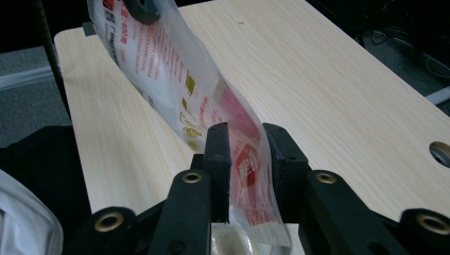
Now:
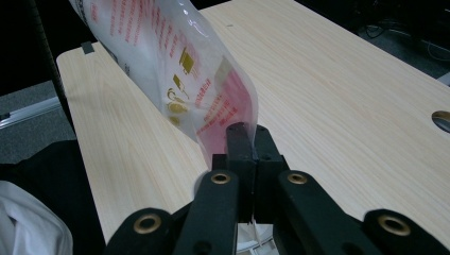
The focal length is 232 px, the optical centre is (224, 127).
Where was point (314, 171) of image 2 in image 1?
hidden
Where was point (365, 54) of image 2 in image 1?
[373, 73]
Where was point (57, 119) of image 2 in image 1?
[47, 91]
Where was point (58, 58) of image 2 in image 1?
[56, 37]
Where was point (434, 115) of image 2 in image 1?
[431, 144]
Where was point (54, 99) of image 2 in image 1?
[45, 69]
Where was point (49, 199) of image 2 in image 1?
[40, 189]
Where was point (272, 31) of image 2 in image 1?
[283, 35]
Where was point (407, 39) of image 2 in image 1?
[408, 50]
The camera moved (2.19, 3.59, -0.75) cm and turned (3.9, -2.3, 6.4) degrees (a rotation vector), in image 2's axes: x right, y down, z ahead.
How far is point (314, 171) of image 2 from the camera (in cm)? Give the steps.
Same point in image 1: hidden, so can't triangulate
Estimated depth ≈ 31.8 cm
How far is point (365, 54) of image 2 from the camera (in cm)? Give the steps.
Same point in image 1: (373, 73)
Lens distortion: small
Corrected for the turn = (373, 73) rotated by (-3.9, 2.3, -6.4) degrees = (378, 71)
Disparity in y = 71 − 54 = 17 px
Pixels from centre = 71 − 127 = -56 px
Depth = (focal length × move down − pixels from centre × move ahead) / disparity = (232 × 3.59 − (-56) × (-0.75)) / 17 = (832.88 − 42) / 17 = 790.88 / 17 = 46.5 cm
